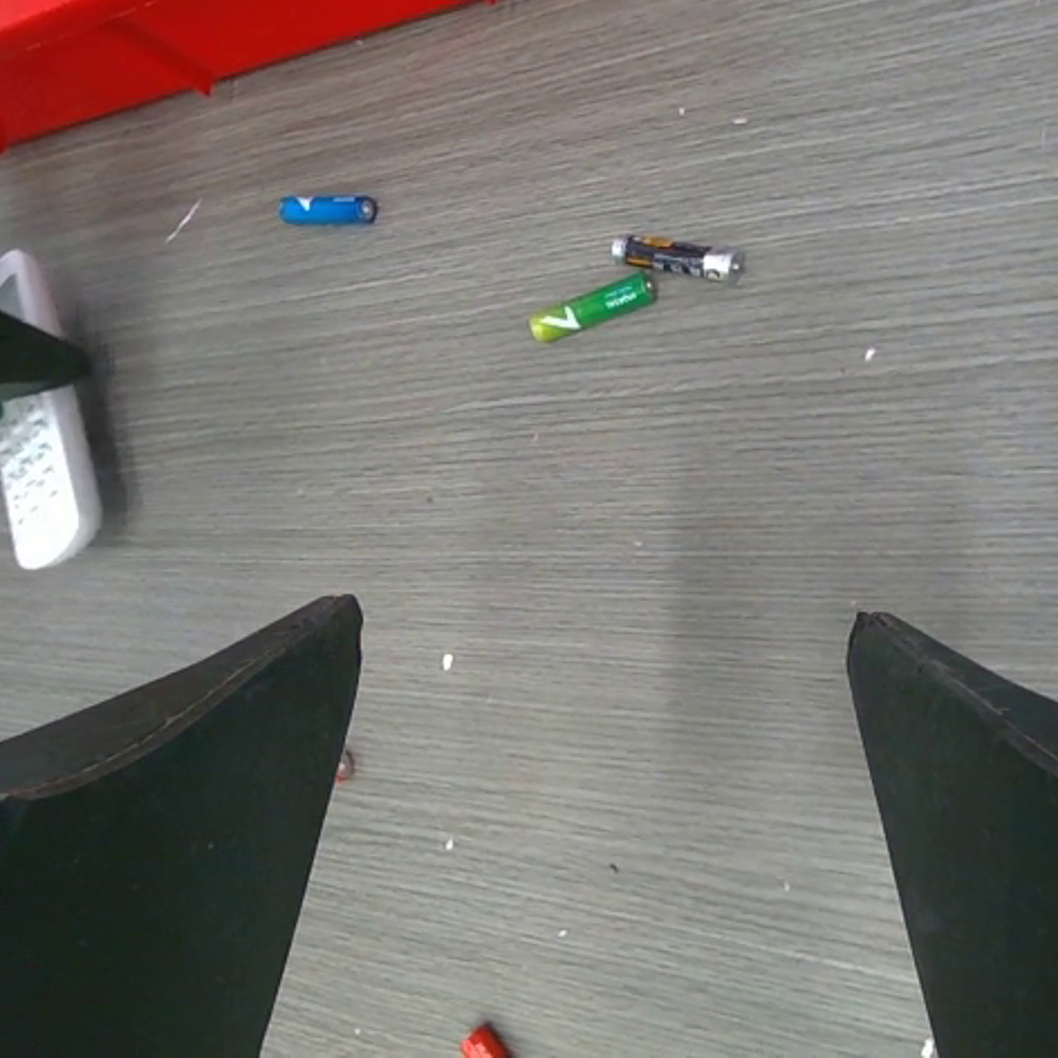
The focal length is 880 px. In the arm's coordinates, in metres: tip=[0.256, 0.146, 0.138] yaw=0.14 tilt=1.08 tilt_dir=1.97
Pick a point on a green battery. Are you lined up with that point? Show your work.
Green battery: at (630, 294)
Spot straight below the gripper: (789, 635)
Offset right in the image ≈ -0.045 m
Offset up in the image ≈ 0.108 m
Image right, in the arm's axes = (cos(yaw), sin(yaw)) = (cos(0.14), sin(0.14)) = (0.990, 0.140)
Image up, in the arm's axes = (-sin(yaw), cos(yaw)) = (-0.140, 0.990)
Move = offset right × image right + offset up × image up = -0.045 × (0.990, 0.140) + 0.108 × (-0.140, 0.990) = (-0.060, 0.101) m
New position = tip + move = (0.256, 0.146) + (-0.060, 0.101) = (0.196, 0.247) m
Distance to move = √((-0.060)² + 0.101²) = 0.117 m
Lined up (within 0.02 m)? 0.117 ≥ 0.02, so no
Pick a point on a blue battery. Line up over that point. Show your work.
Blue battery: at (297, 207)
Spot straight below the gripper: (789, 635)
Offset right in the image ≈ -0.187 m
Offset up in the image ≈ 0.168 m
Image right, in the arm's axes = (cos(yaw), sin(yaw)) = (cos(0.14), sin(0.14)) = (0.990, 0.140)
Image up, in the arm's axes = (-sin(yaw), cos(yaw)) = (-0.140, 0.990)
Move = offset right × image right + offset up × image up = -0.187 × (0.990, 0.140) + 0.168 × (-0.140, 0.990) = (-0.209, 0.140) m
New position = tip + move = (0.256, 0.146) + (-0.209, 0.140) = (0.047, 0.286) m
Distance to move = √((-0.209)² + 0.140²) = 0.252 m
Lined up to begin with (within 0.02 m)? 0.252 ≥ 0.02, so no
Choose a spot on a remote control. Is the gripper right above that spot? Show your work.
Remote control: at (39, 431)
Spot straight below the gripper: (789, 635)
Offset right in the image ≈ -0.302 m
Offset up in the image ≈ 0.084 m
Image right, in the arm's axes = (cos(yaw), sin(yaw)) = (cos(0.14), sin(0.14)) = (0.990, 0.140)
Image up, in the arm's axes = (-sin(yaw), cos(yaw)) = (-0.140, 0.990)
Move = offset right × image right + offset up × image up = -0.302 × (0.990, 0.140) + 0.084 × (-0.140, 0.990) = (-0.311, 0.041) m
New position = tip + move = (0.256, 0.146) + (-0.311, 0.041) = (-0.055, 0.187) m
Distance to move = √((-0.311)² + 0.041²) = 0.314 m
Lined up (within 0.02 m)? 0.314 ≥ 0.02, so no
